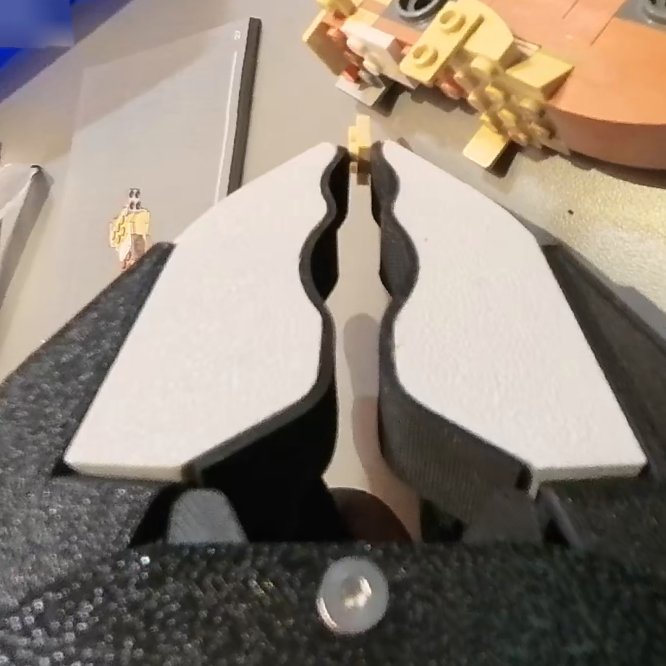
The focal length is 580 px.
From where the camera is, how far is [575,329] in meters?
0.080

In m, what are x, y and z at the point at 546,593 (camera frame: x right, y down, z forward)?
(0.018, 0.021, 0.055)

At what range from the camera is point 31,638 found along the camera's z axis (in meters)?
0.055

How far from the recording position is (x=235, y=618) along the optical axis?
5.5cm

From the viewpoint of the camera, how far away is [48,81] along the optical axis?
1.001ft

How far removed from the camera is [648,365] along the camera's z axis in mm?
75

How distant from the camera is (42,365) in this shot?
7.9 cm

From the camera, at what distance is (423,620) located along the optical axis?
54mm

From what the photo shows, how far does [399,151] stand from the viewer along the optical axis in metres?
0.114

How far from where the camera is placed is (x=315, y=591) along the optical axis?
5.6 centimetres
